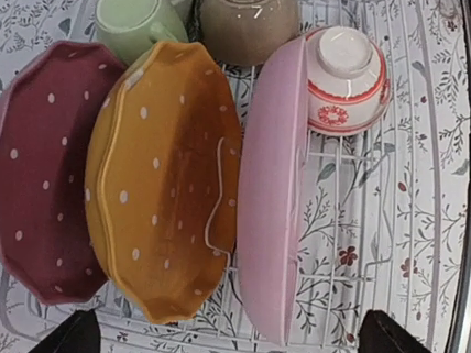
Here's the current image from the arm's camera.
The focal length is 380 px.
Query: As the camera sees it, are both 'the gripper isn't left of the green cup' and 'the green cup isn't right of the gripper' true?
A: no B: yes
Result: B: yes
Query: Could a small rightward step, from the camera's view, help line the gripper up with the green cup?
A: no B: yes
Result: A: no
